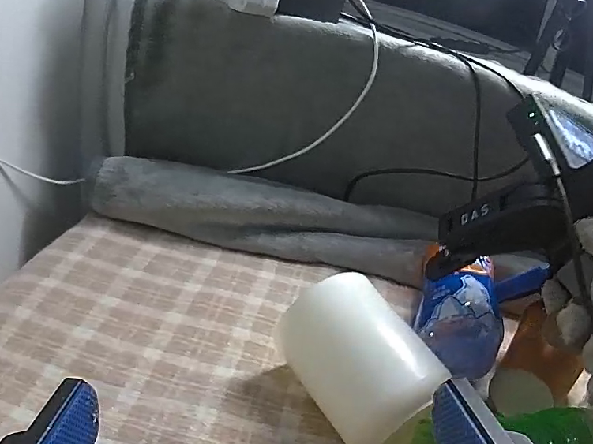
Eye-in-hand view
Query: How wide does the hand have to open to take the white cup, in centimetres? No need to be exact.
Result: ~7 cm
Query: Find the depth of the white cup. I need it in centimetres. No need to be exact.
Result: ~25 cm
